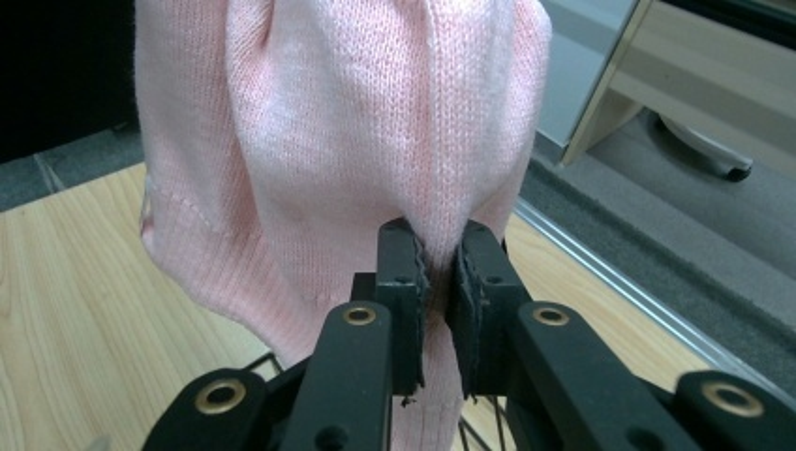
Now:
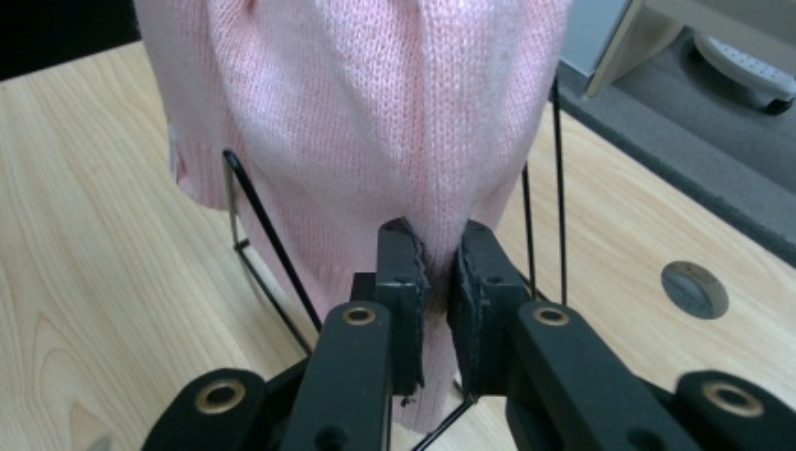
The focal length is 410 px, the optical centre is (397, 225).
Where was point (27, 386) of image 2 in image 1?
out of view
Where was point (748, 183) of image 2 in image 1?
[715, 248]
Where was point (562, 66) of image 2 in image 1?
[539, 136]
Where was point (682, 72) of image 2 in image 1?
[649, 140]
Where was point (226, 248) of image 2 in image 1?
hidden
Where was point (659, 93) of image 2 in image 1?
[630, 160]
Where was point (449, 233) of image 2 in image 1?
moved
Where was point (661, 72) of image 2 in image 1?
[631, 140]
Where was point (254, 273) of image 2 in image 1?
hidden
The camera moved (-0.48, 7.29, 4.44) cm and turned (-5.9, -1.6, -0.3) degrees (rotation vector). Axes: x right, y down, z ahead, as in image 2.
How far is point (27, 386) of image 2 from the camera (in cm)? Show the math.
Match in image 1: out of view, so can't triangulate
Estimated depth ≈ 24.7 cm
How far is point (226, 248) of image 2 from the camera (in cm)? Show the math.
Match in image 1: hidden, so can't triangulate
Estimated depth ≈ 30.8 cm
